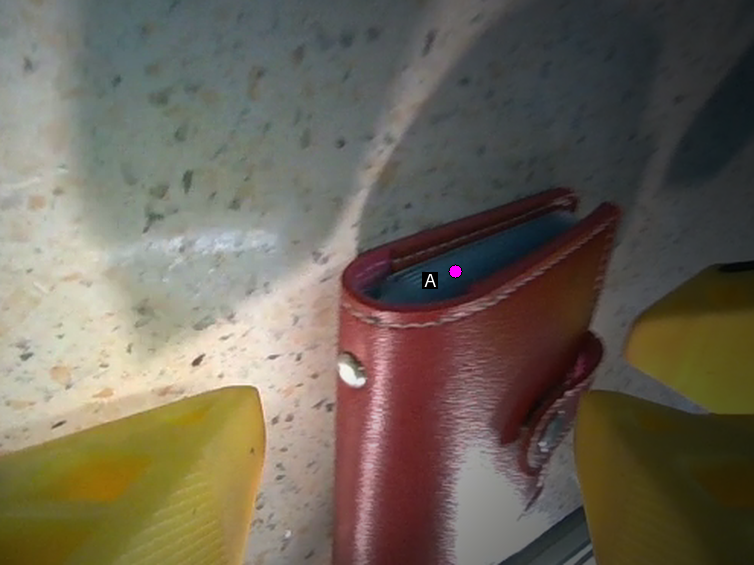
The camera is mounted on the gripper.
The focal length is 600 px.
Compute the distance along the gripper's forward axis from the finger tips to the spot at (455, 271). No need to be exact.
Approximately 1 inch.
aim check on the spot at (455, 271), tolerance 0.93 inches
Yes.
